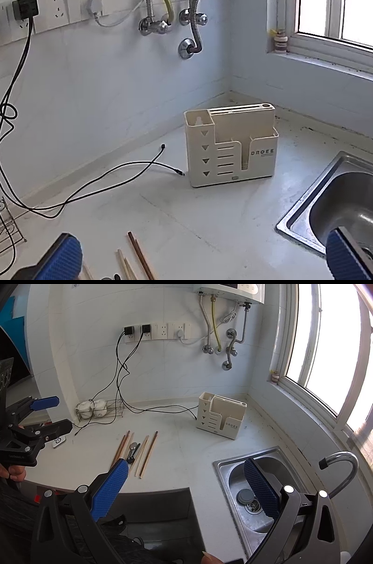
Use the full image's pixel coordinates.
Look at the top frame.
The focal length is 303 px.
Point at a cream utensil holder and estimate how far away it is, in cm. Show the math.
Pixel: (232, 145)
Opposite edges: (186, 149), (278, 141)
Span in pixels = sqrt((278 - 186)^2 + (149 - 141)^2) = 92 px
True span ≈ 21.3 cm
Depth = focal length * true span / span in pixels = 303 * 21.3 / 92 = 70.2 cm
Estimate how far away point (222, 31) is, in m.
0.970
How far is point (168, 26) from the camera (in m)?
0.776
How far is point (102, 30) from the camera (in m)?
0.658
